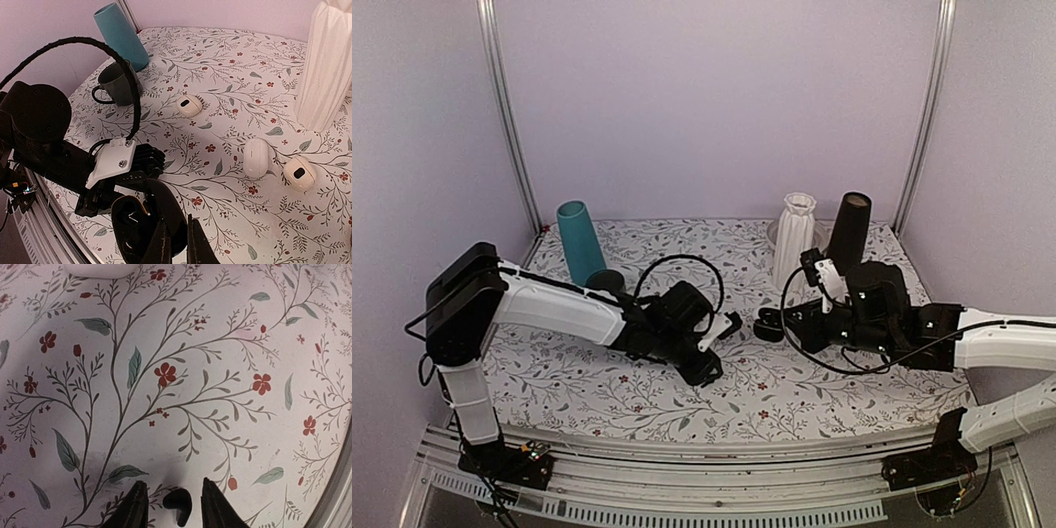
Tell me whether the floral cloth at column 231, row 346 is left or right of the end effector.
Right.
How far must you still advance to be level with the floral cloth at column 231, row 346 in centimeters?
7.4cm.
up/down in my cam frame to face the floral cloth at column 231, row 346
Up.
